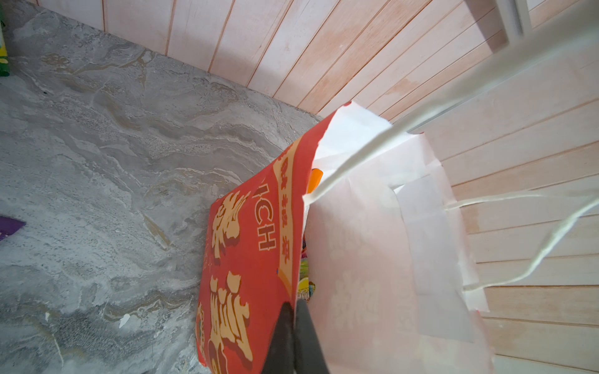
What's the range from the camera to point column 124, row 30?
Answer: about 0.313 m
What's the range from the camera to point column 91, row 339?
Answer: about 0.214 m
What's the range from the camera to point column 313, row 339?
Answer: about 0.070 m
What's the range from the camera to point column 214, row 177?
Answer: about 0.344 m
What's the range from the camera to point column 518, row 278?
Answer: about 0.470 m
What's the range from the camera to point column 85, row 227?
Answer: about 0.236 m
